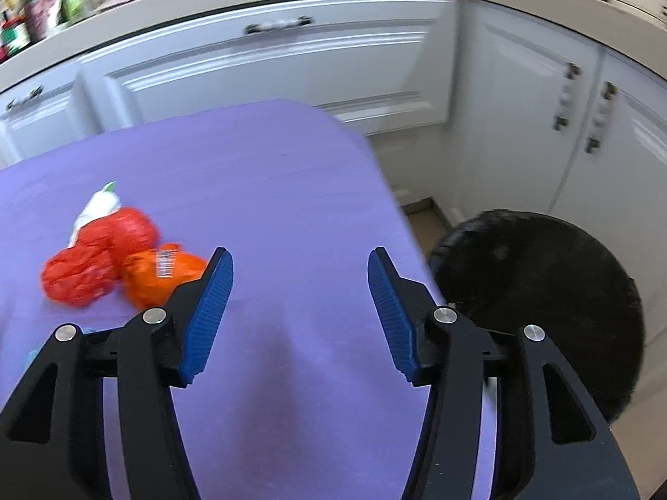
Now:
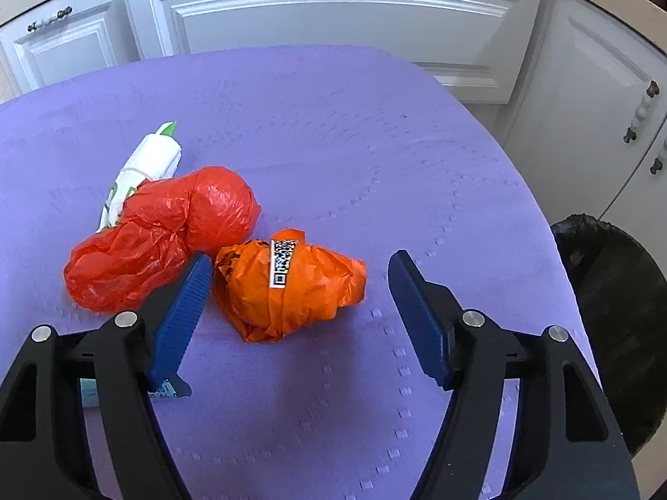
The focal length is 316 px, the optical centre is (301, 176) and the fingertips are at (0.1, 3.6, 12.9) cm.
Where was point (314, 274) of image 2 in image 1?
[184, 268]
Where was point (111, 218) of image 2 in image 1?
[72, 246]
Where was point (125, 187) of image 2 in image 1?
[80, 226]
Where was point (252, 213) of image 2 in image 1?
[149, 234]
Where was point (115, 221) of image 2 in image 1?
[72, 244]
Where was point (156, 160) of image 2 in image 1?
[101, 208]
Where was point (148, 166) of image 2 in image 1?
[95, 213]
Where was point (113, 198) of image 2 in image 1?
[73, 234]
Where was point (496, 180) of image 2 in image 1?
[364, 191]
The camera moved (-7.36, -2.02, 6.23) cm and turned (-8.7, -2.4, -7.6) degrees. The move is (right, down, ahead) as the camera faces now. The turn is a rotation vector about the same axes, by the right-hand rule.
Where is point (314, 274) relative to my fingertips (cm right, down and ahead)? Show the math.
Match in image 1: (184, 268)
Lens distortion: too large to triangulate
Depth: about 11.1 cm
Right of the camera: about 0.5 cm
Down from the camera: about 3.6 cm
From the fingertips = (right, down, depth) - fingertips = (0.5, 3.6, 11.1) - (0.1, 3.6, 12.9) = (0.4, 0.0, -1.8) cm
Would closing now pinch that exact spot? yes
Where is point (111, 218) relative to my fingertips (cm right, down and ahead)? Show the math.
Match in image 1: (72, 246)
Lens distortion: too large to triangulate
Depth: about 13.8 cm
Right of the camera: about -9.6 cm
Down from the camera: about 2.1 cm
From the fingertips = (right, down, depth) - fingertips = (-9.6, 2.1, 13.8) - (0.1, 3.6, 12.9) = (-9.7, -1.5, 0.9) cm
Would closing now pinch that exact spot? no
